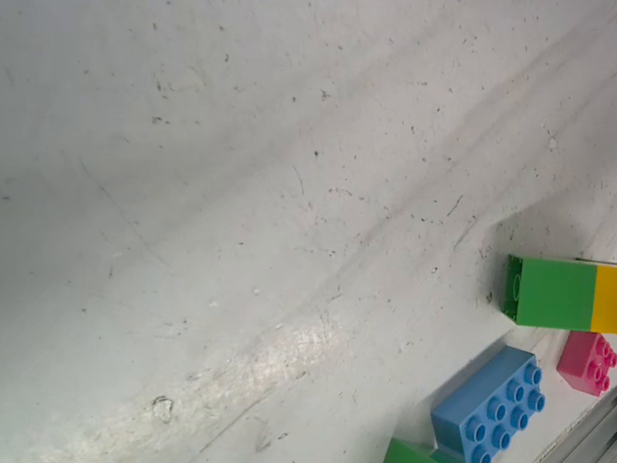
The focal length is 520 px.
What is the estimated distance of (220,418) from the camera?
0.187 metres

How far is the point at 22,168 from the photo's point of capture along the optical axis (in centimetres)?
15.2

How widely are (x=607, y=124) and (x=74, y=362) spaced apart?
32.3 centimetres

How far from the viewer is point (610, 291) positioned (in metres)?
0.229

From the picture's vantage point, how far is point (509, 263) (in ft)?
0.840

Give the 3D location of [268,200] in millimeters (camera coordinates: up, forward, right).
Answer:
(10, 188, -11)

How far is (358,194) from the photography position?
209mm

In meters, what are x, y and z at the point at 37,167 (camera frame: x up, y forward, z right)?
(0.015, 0.154, -0.065)

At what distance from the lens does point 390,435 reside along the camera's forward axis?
23.0cm

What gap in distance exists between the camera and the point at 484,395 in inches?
9.43

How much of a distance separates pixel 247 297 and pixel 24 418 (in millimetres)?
65

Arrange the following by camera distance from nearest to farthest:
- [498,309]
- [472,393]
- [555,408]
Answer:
[472,393], [498,309], [555,408]

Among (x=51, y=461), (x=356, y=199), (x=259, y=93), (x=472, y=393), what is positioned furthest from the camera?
(x=472, y=393)

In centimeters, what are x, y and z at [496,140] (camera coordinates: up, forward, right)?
(4.4, 25.3, 9.7)

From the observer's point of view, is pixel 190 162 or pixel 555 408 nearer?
pixel 190 162

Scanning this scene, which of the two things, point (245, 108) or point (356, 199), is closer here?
point (245, 108)

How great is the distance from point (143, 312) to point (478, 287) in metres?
0.160

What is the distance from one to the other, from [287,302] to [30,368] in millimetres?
75

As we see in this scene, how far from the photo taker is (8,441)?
15.6 centimetres

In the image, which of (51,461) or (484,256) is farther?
(484,256)

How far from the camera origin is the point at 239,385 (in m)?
0.189

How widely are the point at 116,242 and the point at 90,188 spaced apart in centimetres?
1.5

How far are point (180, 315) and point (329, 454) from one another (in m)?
0.085
